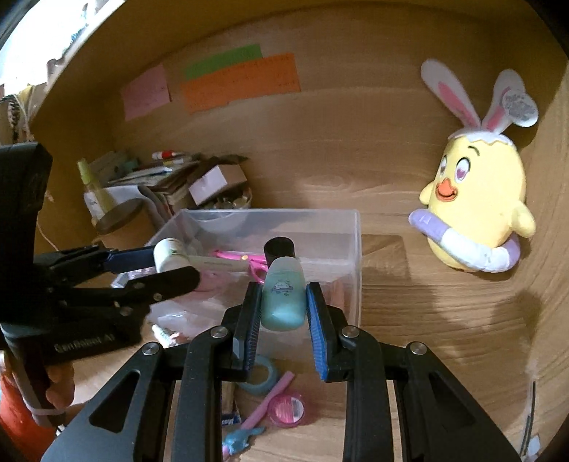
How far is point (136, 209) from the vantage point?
272 millimetres

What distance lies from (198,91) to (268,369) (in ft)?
1.350

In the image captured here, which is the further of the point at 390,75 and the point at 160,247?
the point at 390,75

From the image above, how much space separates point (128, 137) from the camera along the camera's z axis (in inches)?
15.44

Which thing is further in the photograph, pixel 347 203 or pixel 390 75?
pixel 347 203

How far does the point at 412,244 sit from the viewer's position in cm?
29.2

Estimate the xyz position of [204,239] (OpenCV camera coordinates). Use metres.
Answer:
(-0.129, 0.013, 0.346)

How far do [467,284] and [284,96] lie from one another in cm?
36.4

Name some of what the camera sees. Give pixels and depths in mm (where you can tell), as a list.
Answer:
- teal squeeze bottle (284, 295): 110 mm
- clear plastic bin (353, 247)
- wooden desk (413, 320): 198 mm
- yellow chick plush (475, 208)
- small pink round tin (287, 408): 143 mm
- pink stick (264, 407): 147 mm

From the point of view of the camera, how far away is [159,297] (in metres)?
0.115

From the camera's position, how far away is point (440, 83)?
19.3 centimetres

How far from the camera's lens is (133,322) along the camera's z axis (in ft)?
0.269

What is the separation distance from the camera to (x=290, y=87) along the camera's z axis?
28.2cm

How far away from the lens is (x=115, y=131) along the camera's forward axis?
389 mm

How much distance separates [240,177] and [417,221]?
0.281 metres

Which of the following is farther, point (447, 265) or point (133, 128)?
point (133, 128)

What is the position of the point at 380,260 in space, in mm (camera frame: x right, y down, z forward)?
(128, 39, 281)

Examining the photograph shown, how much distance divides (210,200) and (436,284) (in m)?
0.354
